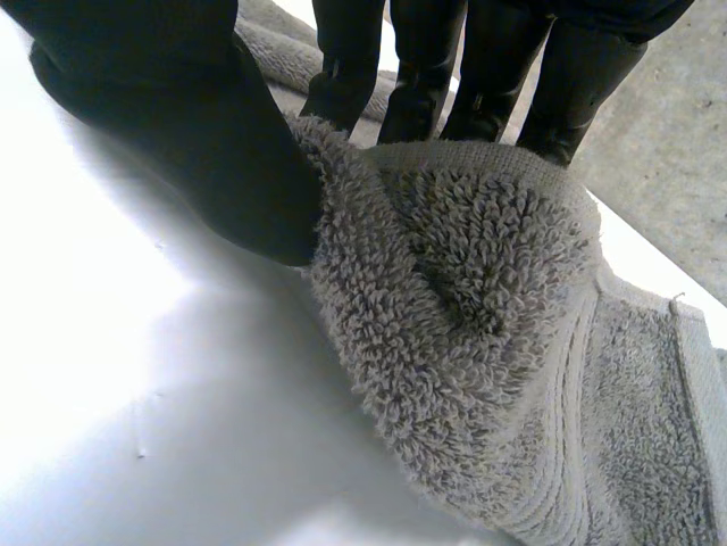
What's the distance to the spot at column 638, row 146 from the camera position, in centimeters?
55.7 cm

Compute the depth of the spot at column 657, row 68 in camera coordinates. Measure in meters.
0.532 m

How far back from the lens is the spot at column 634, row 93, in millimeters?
552 mm

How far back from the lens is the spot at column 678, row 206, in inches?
21.3 in

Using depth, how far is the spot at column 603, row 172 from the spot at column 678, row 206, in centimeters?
9.7 cm

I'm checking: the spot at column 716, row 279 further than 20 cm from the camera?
yes

